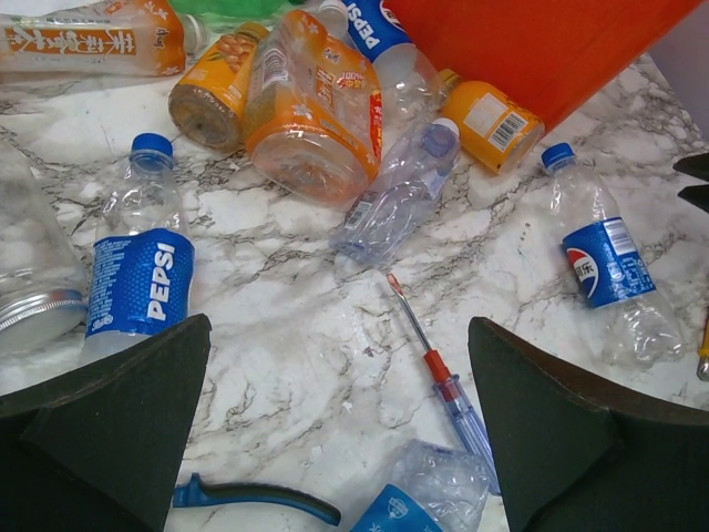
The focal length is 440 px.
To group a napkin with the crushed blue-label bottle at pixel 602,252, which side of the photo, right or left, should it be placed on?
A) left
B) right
B
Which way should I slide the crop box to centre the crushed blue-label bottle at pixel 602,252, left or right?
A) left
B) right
B
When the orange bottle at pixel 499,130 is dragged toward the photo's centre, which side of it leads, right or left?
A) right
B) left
B
